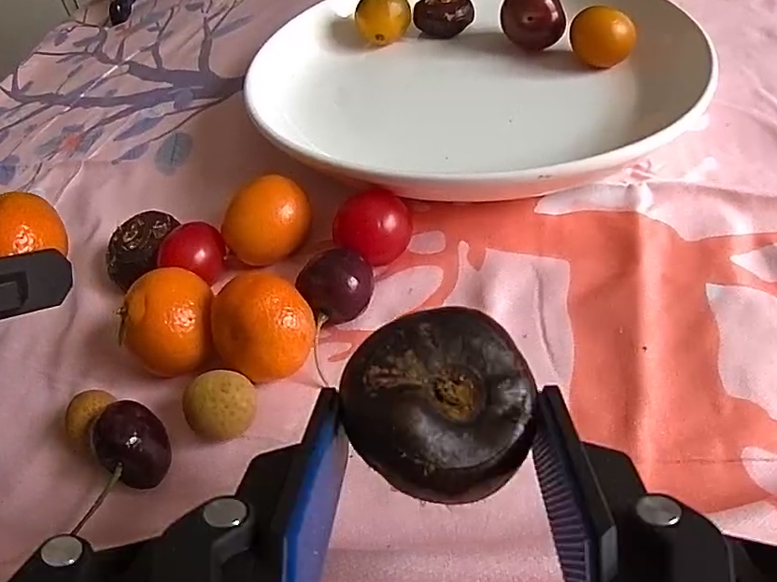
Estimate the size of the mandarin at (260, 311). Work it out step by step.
Actual size ≈ 3.8 cm
Edges: (252, 271), (274, 379)
Size in the image = √((274 − 252)² + (379 − 271)²) = 110 px
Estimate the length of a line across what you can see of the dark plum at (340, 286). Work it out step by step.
Actual size ≈ 2.7 cm
Edges: (318, 255), (360, 314)
Size in the image = √((360 − 318)² + (314 − 255)²) = 72 px
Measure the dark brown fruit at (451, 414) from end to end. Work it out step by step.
Actual size ≈ 4.0 cm
Edges: (376, 331), (509, 478)
Size in the image = √((509 − 376)² + (478 − 331)²) = 198 px
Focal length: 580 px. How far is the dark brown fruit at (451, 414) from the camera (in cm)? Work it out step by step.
Distance = focal length × actual size ÷ size in the image = 580 × 4.0 ÷ 198 = 11.7 cm
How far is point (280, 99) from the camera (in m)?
0.293
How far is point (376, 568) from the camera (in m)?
0.143
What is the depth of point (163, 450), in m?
0.167
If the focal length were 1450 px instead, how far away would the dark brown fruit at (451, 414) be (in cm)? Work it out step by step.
Distance = focal length × actual size ÷ size in the image = 1450 × 4.0 ÷ 198 = 29.3 cm
